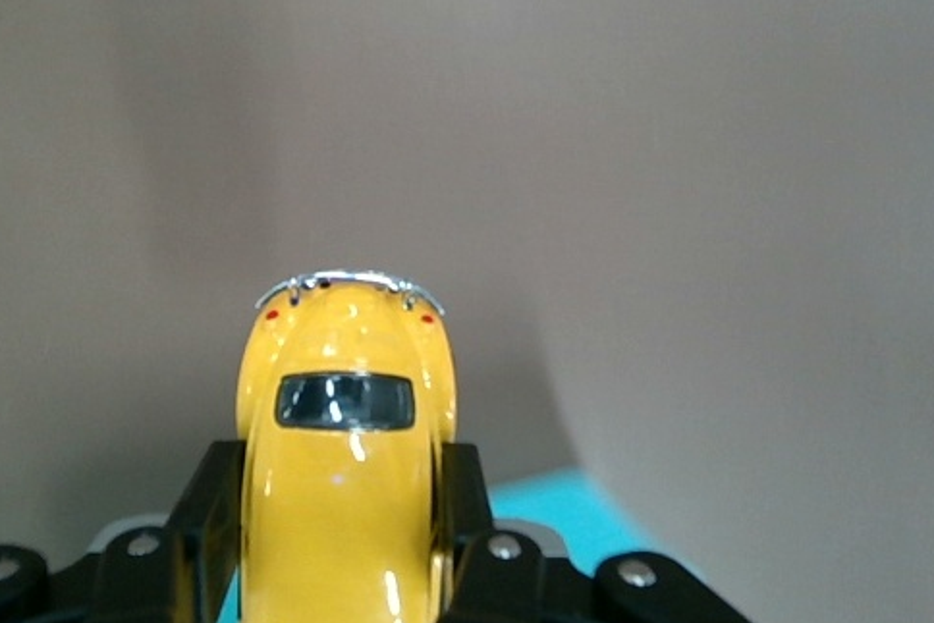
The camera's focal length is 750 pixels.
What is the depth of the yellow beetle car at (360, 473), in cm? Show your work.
Actual span ~ 3.9 cm
Opposite edges: (244, 471), (439, 475)
Span in the image = sqrt((439 - 244)**2 + (475 - 471)**2) = 195 px
Distance from the camera = focal length * actual span / span in the image = 750 * 3.9 / 195 = 15.0 cm
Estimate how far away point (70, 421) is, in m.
0.326
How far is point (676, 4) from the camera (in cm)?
32.5
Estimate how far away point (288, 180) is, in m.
0.323
